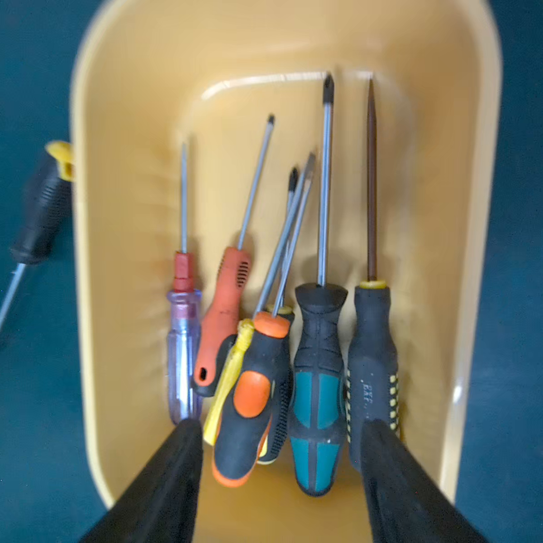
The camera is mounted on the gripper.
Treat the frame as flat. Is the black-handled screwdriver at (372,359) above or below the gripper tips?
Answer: above
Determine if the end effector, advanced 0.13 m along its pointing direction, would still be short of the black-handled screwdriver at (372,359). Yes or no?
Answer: no
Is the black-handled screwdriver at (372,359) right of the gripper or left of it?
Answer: right
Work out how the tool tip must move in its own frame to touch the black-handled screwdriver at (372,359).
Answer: right by 0.049 m, then down by 0.022 m, then forward by 0.060 m
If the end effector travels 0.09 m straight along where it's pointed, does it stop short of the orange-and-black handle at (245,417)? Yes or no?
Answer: no
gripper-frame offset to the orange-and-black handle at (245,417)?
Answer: left by 0.016 m, then down by 0.047 m, then forward by 0.047 m
